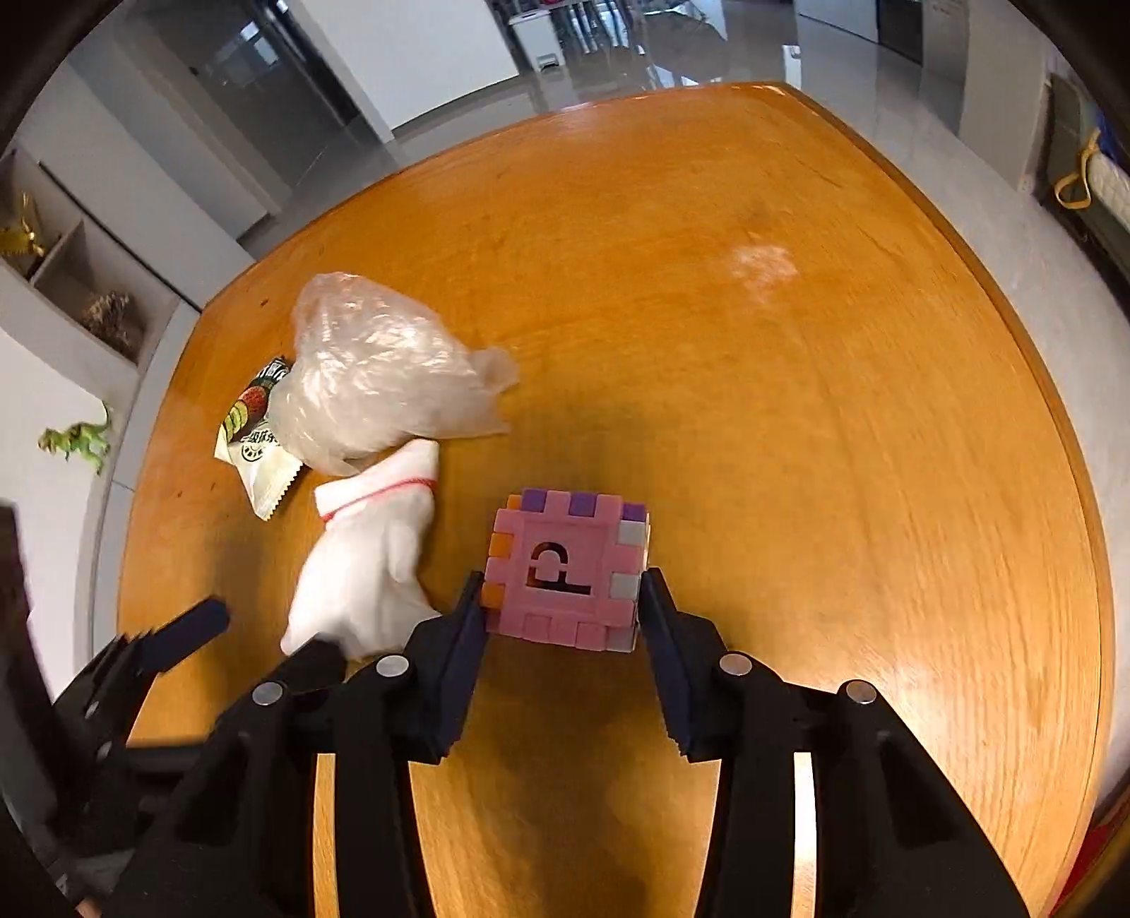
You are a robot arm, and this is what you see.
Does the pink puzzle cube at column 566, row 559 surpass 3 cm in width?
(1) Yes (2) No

1

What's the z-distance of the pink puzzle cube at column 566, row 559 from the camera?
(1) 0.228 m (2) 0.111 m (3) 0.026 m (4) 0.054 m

2

